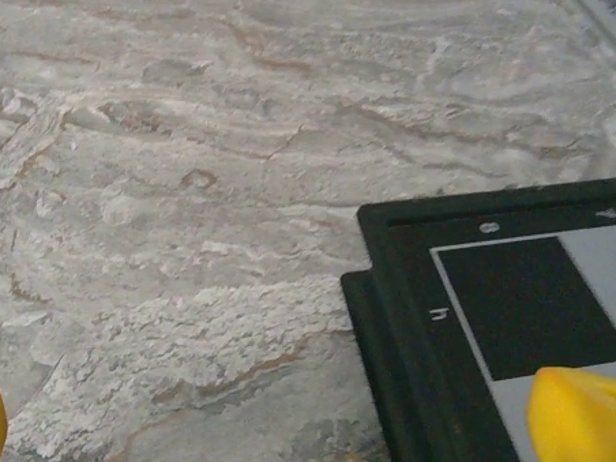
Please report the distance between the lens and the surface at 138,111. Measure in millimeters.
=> That's 247 mm.
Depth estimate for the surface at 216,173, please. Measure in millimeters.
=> Roughly 227 mm.
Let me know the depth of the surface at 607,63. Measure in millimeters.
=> Close to 302 mm.
